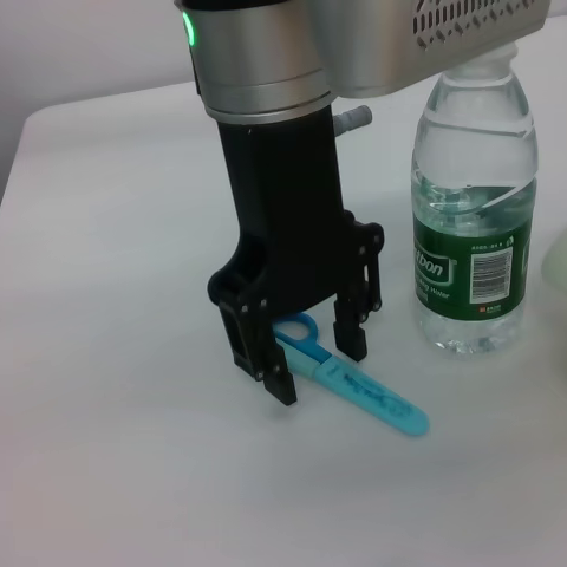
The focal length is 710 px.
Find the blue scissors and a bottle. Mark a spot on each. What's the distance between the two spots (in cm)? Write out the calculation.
Blue scissors: at (308, 359), depth ≈ 38.9 cm
Bottle: at (476, 148), depth ≈ 32.1 cm
Gap across the image ≈ 12.7 cm
Depth gap = 38.9 − 32.1 = 6.8 cm
Distance = √(gap across the image² + depth gap²) = √(12.7² + 6.8²) = 14.4 cm
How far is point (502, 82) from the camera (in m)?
0.312
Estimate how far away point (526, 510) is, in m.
0.314
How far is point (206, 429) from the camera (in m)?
0.368
